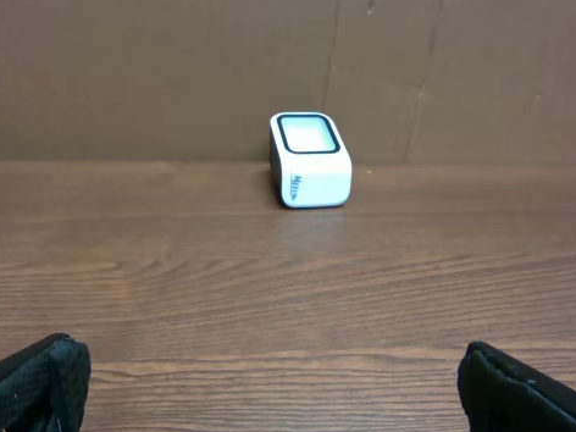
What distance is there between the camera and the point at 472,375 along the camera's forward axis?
92mm

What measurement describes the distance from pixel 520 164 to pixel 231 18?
53.7 cm

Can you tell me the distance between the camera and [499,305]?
0.375 meters

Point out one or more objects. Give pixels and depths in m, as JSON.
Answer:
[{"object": "brown cardboard wall", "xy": [245, 59], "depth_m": 0.563}, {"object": "scanner", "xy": [308, 159], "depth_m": 0.488}]

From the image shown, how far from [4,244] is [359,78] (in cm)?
50.4

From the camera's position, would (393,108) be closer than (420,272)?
No

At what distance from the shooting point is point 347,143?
64.3 cm

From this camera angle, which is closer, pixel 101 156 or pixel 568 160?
pixel 101 156

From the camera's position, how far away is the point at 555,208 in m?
0.562

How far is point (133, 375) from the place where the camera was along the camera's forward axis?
27.8 centimetres

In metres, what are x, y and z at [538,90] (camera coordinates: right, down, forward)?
(0.394, -0.197, 0.637)

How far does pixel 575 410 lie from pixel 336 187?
0.442 m

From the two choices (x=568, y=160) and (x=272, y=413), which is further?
(x=568, y=160)

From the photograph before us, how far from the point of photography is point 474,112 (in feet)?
2.107

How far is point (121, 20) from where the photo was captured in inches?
20.51

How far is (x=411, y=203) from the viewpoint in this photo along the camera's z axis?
0.543 meters

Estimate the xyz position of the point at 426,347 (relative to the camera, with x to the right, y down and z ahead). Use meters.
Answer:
(0.112, 0.106, 0.324)

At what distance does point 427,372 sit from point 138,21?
1.763 ft
